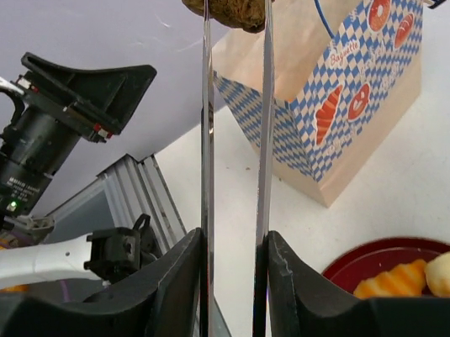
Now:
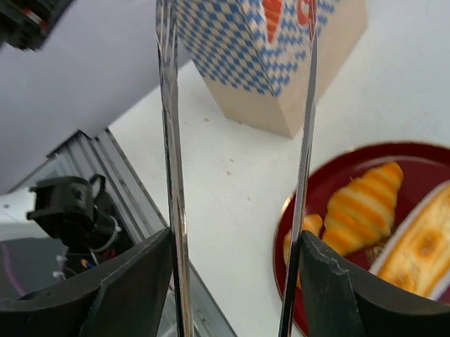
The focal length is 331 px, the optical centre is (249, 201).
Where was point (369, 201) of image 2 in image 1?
hidden
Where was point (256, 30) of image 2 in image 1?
[307, 139]
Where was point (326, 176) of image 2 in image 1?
[356, 257]
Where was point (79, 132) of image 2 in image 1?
[127, 155]
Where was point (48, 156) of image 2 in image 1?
[98, 176]
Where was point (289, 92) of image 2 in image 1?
[330, 174]
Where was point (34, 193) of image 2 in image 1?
[90, 243]
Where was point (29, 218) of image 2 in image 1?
[85, 267]
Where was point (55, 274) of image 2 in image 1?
hidden
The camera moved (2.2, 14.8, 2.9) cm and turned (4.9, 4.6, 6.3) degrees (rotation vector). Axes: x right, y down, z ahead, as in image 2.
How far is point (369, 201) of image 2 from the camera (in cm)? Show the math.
In image 1: hidden, so can't triangulate
Depth by eye ~ 39.8 cm
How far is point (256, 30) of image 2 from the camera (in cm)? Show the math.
In image 1: (307, 139)
Lens distortion: small
With the camera's turn undone = (307, 139) rotated by (-4.9, -4.6, -6.3) degrees = (274, 164)
Disparity in y = 164 - 30 = 134 px
Pixels from centre = 164 - 201 = -37 px
Depth = (focal length * move down - pixels from centre * move ahead) / disparity = (331 * 14.8 - (-37) * 2.9) / 134 = (4898.8 - (-107.3)) / 134 = 5006.1 / 134 = 37.4 cm
